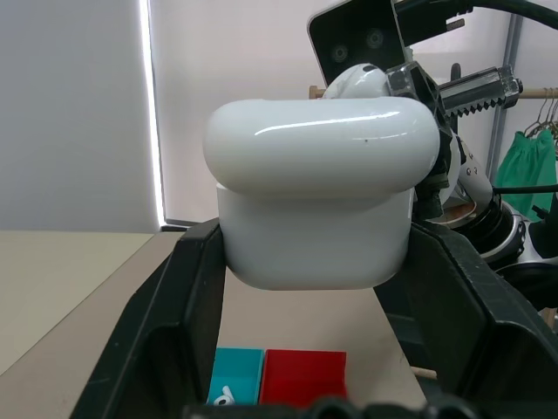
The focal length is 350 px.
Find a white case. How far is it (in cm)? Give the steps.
Location: (319, 196)
Opposite edges: (217, 196), (412, 192)
Apparent size = sqrt((412 - 217)**2 + (196 - 192)**2) = 195 px
True size ~ 4.9 cm
Depth = focal length * true size / apparent size = 350 * 4.9 / 195 = 8.8 cm
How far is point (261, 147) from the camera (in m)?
0.072
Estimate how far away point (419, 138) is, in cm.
7.1
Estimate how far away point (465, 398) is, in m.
0.067
